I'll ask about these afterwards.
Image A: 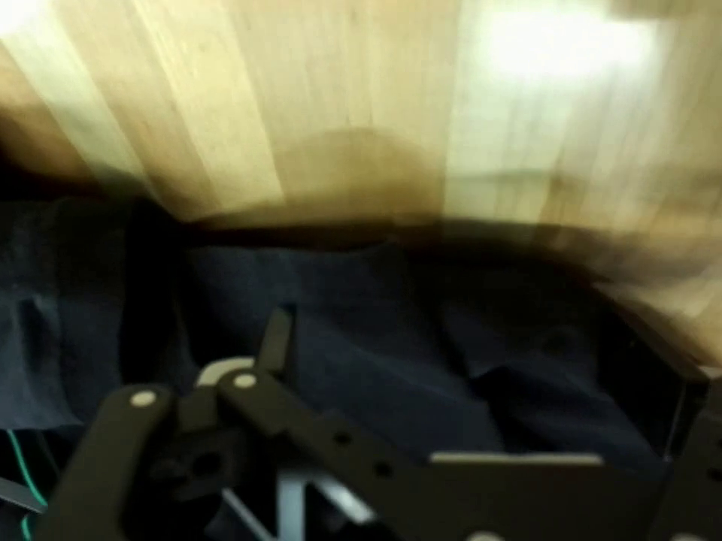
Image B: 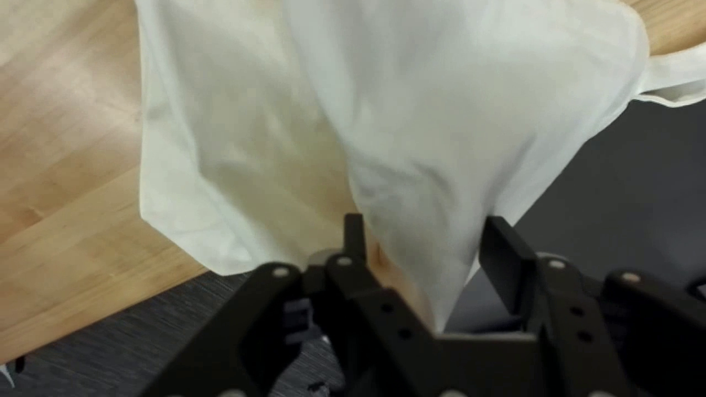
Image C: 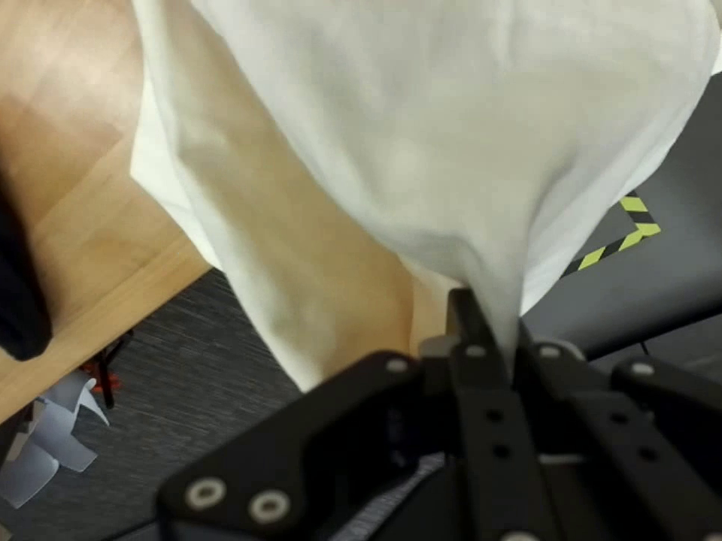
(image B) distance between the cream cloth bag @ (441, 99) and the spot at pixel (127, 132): 192 millimeters
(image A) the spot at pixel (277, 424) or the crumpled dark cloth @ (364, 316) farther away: The crumpled dark cloth @ (364, 316)
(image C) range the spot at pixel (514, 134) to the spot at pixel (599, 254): 1671 millimeters
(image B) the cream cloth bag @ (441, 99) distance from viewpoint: 156 millimeters
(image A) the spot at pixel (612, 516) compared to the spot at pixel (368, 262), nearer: The spot at pixel (612, 516)
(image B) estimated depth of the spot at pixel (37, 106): 232 millimeters
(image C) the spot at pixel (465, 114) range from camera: 166 millimeters
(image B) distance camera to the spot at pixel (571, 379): 72 millimeters
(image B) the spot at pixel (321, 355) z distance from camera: 2105 millimeters
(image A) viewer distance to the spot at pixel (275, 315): 145 millimeters
